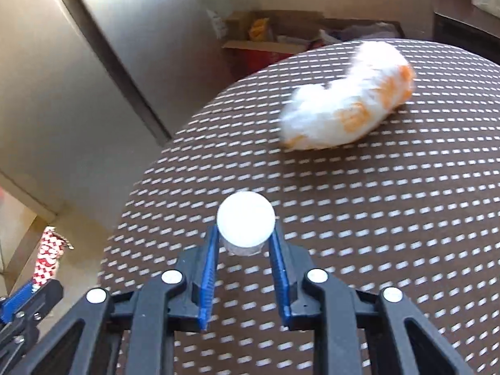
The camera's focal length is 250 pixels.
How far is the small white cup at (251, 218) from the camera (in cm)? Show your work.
Physical span ≈ 2.6 cm
Edge pixels: (221, 236), (272, 206)
Apparent span = √((272 - 221)² + (236 - 206)²) = 59 px
Depth = focal length · physical span / apparent span = 250 · 2.6 / 59 = 11.0 cm
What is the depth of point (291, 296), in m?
0.073
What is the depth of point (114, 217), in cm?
87.2
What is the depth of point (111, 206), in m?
0.845
